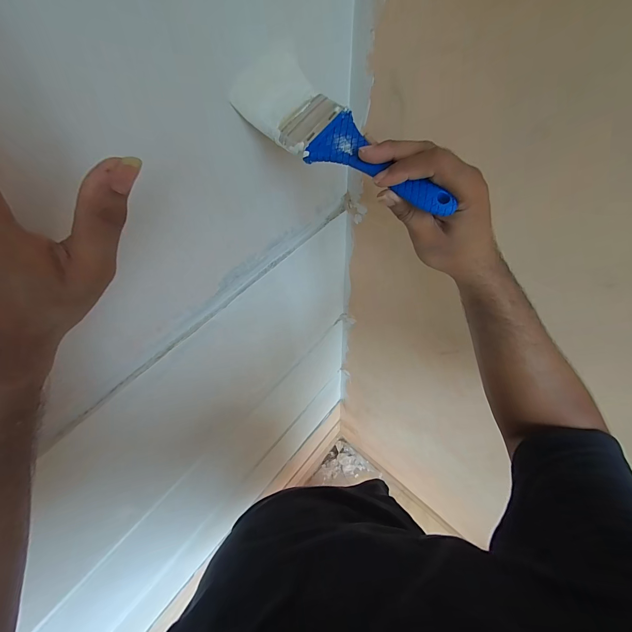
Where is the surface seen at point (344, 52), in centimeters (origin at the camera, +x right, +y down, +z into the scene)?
(3.1, -28.4, 31.7)

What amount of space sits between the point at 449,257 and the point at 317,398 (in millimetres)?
828

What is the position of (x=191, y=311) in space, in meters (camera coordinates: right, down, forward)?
(-0.147, -0.005, 0.346)

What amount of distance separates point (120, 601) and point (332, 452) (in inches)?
49.96

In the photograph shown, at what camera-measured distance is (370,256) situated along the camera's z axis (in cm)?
54.2

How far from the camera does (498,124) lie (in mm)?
313

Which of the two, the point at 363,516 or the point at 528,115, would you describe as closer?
the point at 528,115

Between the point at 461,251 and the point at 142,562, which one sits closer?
the point at 461,251

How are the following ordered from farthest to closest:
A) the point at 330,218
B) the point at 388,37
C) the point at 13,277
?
the point at 330,218 → the point at 388,37 → the point at 13,277

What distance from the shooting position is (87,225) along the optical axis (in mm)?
150

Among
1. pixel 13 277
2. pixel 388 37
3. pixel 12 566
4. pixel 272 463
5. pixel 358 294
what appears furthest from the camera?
pixel 272 463

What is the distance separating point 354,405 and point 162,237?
42.75 inches

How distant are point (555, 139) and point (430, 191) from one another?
0.171m

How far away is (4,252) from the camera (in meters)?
0.132

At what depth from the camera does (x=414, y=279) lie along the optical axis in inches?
19.82

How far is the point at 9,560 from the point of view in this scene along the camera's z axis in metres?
0.182

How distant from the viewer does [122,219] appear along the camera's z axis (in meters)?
0.163

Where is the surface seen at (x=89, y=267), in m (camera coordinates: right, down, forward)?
(-0.121, -0.026, 0.158)

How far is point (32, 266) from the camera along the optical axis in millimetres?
141

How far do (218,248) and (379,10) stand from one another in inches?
10.97

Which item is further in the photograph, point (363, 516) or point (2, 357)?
point (363, 516)

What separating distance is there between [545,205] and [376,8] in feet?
0.855

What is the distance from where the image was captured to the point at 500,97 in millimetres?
301
